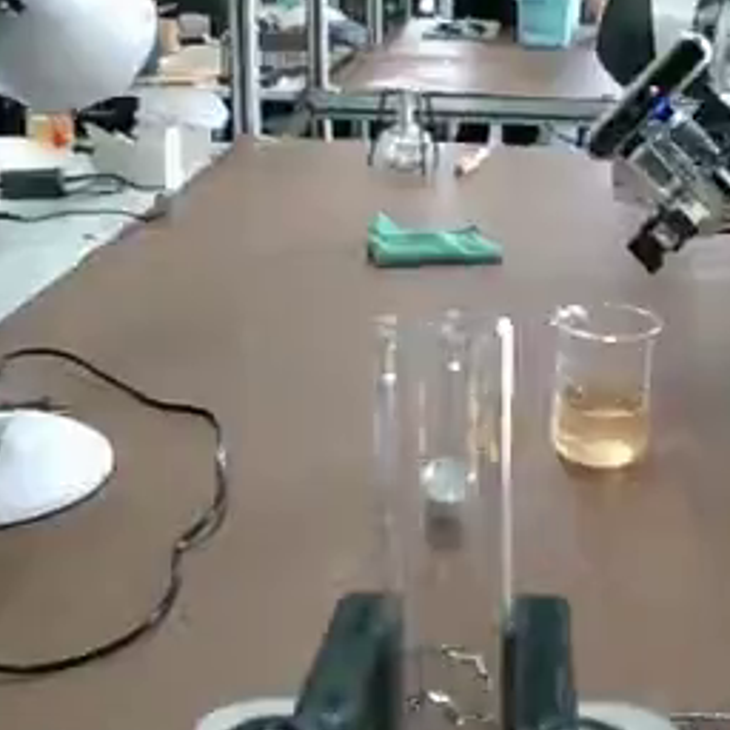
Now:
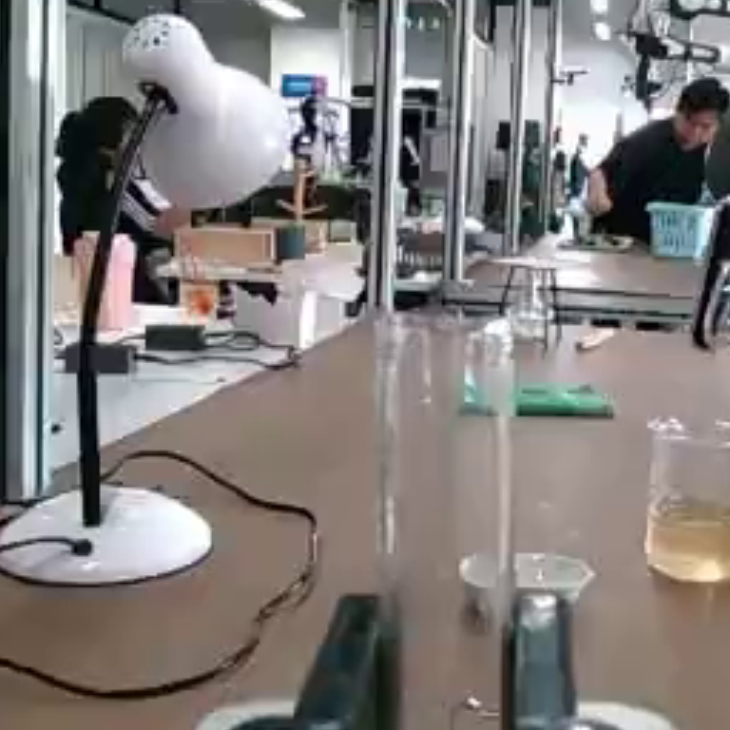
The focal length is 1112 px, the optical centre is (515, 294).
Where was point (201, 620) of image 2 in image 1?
[115, 562]
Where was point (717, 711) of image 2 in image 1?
[631, 622]
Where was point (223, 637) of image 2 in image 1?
[143, 585]
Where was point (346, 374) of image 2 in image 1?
[222, 223]
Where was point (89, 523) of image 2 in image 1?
out of view
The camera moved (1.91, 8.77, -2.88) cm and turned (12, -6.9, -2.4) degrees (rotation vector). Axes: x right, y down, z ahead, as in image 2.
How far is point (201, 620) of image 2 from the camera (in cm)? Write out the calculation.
Match in image 1: (115, 562)
Lens distortion: small
Without the rotation = (115, 562) rotated by (-12, 6.9, 2.4) degrees = (222, 795)
Disparity in y = 795 - 620 = 175 px
Pixels from centre = 795 - 294 = 501 px
Depth = (focal length · move down - pixels from centre · move ahead) / disparity = (1112 · 8.77 - 501 · (-2.88)) / 175 = (9752.24 - (-1442.88)) / 175 = 11195.12 / 175 = 64.0 cm
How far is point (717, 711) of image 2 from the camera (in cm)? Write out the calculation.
Match in image 1: (631, 622)
Lens distortion: small
Without the rotation = (631, 622) rotated by (-12, 6.9, 2.4) degrees = (766, 915)
Disparity in y = 915 - 711 = 204 px
Pixels from centre = 915 - 294 = 621 px
Depth = (focal length · move down - pixels from centre · move ahead) / disparity = (1112 · 8.77 - 621 · (-2.88)) / 204 = (9752.24 - (-1788.48)) / 204 = 11540.72 / 204 = 56.6 cm
